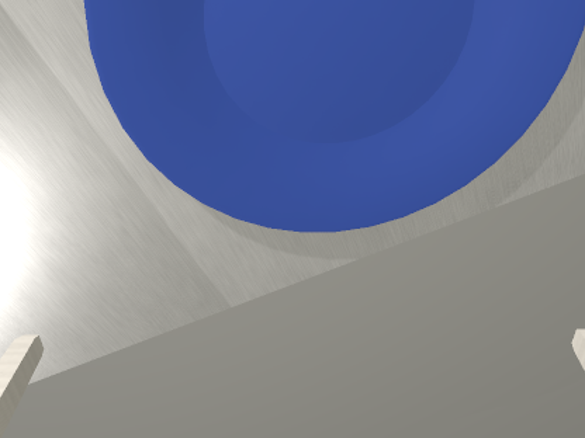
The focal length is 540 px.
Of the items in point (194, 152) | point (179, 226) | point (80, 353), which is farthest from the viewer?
point (80, 353)

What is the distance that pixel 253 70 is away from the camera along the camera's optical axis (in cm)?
29.0

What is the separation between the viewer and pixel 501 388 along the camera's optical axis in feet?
7.427

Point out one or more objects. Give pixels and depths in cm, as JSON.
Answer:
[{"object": "plate", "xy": [332, 62], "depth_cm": 29.3}]

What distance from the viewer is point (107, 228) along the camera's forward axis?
346 mm

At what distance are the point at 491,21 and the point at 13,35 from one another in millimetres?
245

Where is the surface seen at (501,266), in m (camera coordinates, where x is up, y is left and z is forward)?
(-0.156, -0.691, 1.797)

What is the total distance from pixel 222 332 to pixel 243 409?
0.461 meters

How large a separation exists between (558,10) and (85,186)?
0.916 ft

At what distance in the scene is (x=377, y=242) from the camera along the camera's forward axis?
0.386 m

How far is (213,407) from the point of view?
2066mm

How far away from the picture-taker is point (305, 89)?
0.300 meters

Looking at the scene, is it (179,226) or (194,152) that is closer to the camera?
(194,152)

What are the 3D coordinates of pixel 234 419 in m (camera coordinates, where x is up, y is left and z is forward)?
(-0.777, 0.227, 2.132)

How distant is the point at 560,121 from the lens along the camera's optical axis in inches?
13.47

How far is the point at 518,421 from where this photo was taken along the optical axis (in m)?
2.459

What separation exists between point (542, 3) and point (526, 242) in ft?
5.268
